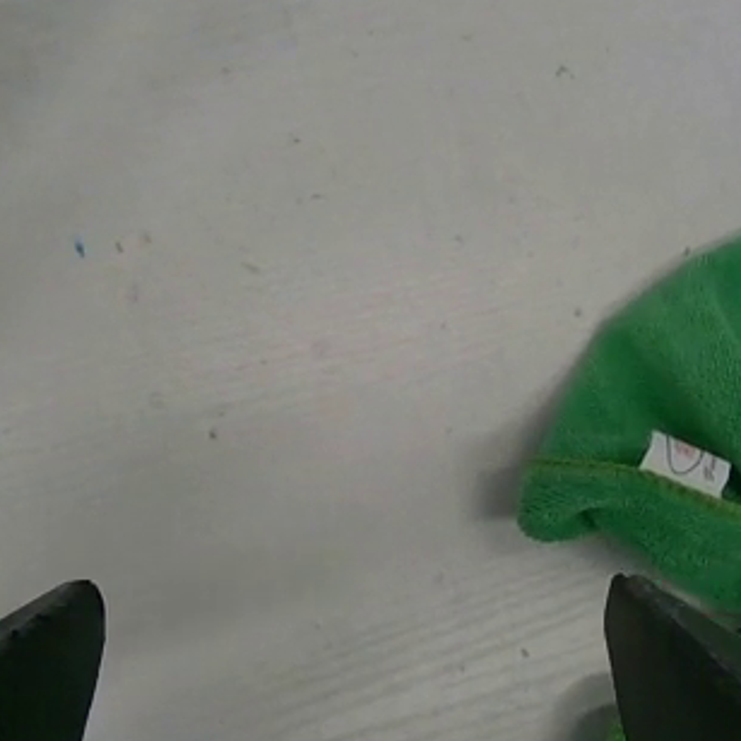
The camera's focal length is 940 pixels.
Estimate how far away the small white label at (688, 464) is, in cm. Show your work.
Real size ≈ 2.3 cm
Opposite edges: (648, 449), (726, 480)
Size in the image = √((726 − 648)² + (480 − 449)²) = 84 px
Distance from the camera = focal length × real size / size in the image = 940 × 2.3 / 84 = 25.7 cm
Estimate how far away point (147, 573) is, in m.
0.26
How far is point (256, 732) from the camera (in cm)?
26.5
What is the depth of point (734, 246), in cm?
30.4
